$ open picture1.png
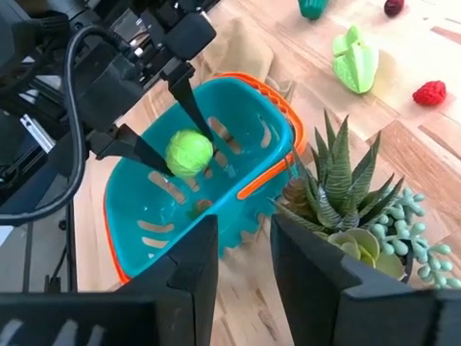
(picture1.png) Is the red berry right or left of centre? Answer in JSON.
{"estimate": "right"}

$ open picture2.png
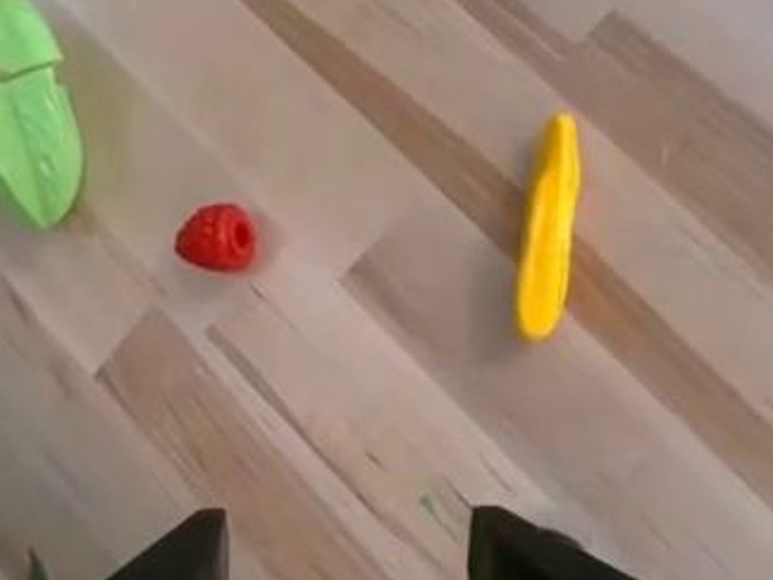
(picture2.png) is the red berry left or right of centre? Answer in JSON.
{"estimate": "left"}

